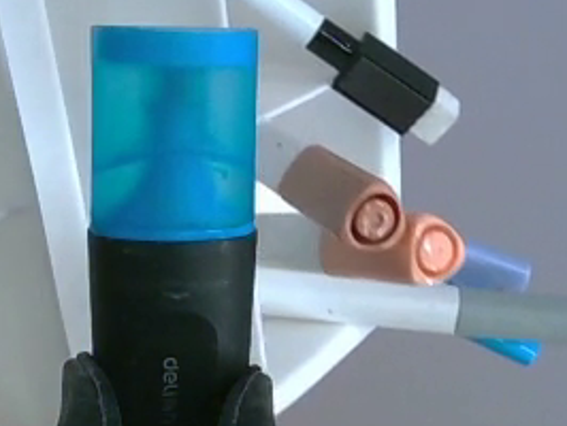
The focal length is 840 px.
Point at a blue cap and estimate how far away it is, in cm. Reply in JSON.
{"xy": [173, 90], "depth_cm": 12.1}
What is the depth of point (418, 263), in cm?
14.5
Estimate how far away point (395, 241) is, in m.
0.144
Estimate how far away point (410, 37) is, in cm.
36.1
